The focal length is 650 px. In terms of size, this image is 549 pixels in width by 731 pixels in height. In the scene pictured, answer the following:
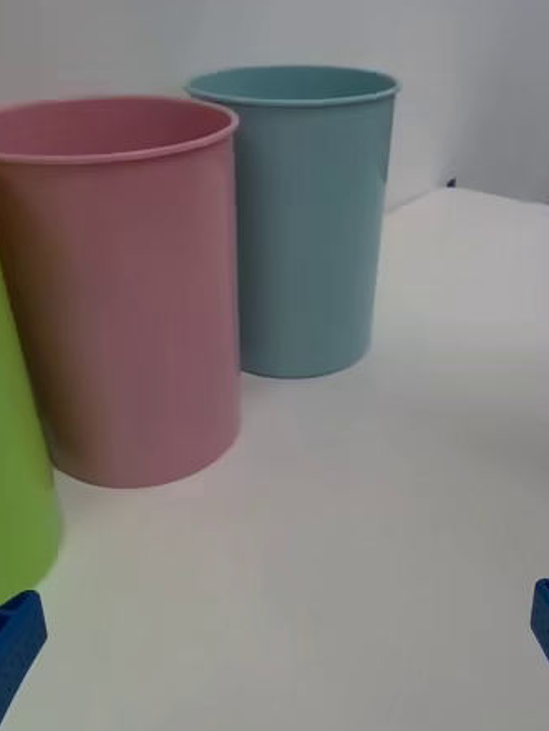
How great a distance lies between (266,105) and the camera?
1.465 feet

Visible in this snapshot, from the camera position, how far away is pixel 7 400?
1.090ft

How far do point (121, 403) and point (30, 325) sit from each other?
71 millimetres

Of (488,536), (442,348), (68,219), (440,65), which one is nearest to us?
(68,219)

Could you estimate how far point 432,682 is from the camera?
1.014ft

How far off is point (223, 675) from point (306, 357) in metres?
0.293

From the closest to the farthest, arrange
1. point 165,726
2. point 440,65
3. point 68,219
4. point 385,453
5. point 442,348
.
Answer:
point 165,726, point 68,219, point 385,453, point 442,348, point 440,65

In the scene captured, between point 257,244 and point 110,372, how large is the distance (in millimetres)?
165

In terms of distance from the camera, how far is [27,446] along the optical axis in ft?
1.165

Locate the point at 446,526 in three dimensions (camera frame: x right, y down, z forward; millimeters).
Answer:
(110, 103, 405)

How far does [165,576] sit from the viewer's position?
15.04 inches

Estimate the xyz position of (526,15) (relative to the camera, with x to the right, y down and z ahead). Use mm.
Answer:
(404, -559, 1075)

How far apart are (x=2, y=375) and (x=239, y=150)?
23.6 centimetres

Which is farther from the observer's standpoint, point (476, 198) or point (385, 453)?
point (476, 198)

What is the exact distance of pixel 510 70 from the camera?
3.593 ft

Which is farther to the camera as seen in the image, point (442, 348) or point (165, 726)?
point (442, 348)

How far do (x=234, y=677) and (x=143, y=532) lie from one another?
12.4 cm

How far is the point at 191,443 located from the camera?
1.473ft

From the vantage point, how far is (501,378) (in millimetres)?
559

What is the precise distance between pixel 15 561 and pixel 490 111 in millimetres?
1030

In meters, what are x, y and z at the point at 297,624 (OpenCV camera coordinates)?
(0.013, 0.142, 0.346)

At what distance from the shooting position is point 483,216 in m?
0.919
